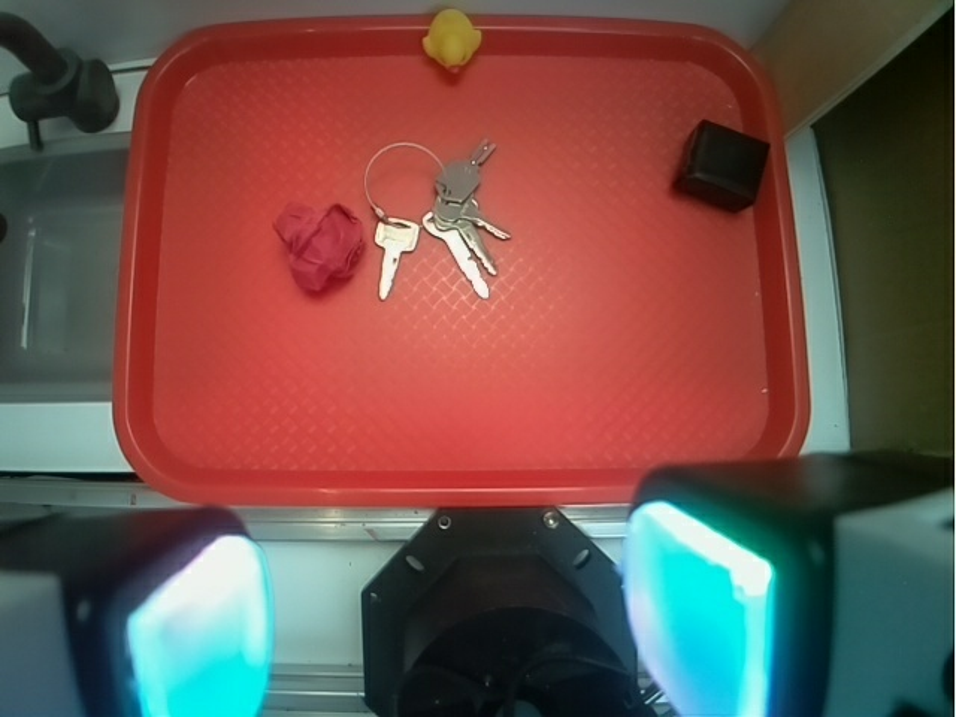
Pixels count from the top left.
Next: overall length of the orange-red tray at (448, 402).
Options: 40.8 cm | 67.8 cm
40.8 cm
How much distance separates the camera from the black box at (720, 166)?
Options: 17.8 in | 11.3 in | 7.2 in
11.3 in
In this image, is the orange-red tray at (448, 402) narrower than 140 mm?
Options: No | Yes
No
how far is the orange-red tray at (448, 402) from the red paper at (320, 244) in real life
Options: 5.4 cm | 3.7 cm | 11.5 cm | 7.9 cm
11.5 cm
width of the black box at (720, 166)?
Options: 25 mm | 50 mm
50 mm
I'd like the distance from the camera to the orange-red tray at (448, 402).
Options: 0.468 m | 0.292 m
0.292 m
